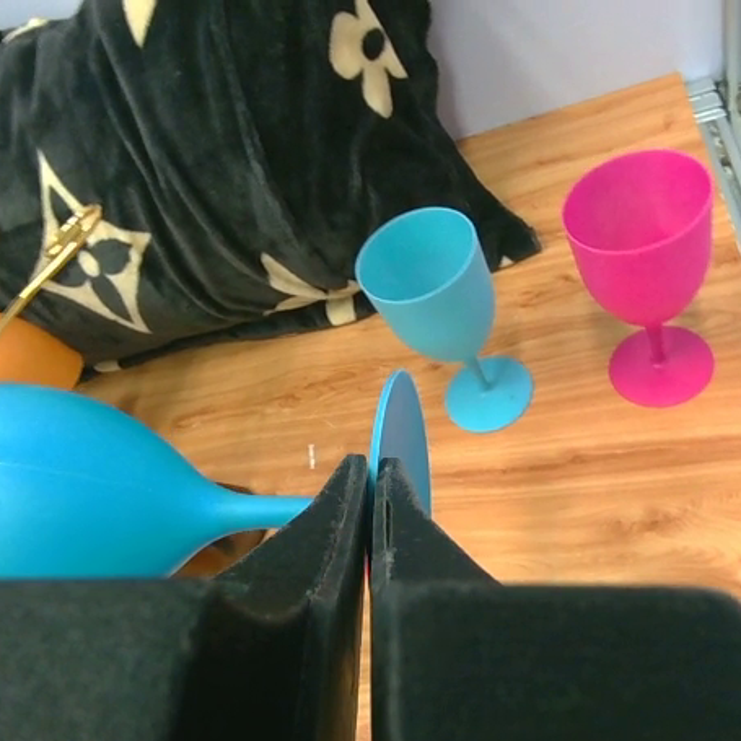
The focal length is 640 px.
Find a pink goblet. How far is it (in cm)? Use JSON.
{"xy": [639, 212], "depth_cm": 40.5}
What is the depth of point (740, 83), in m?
0.645
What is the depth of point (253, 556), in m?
0.087
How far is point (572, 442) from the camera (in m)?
0.473
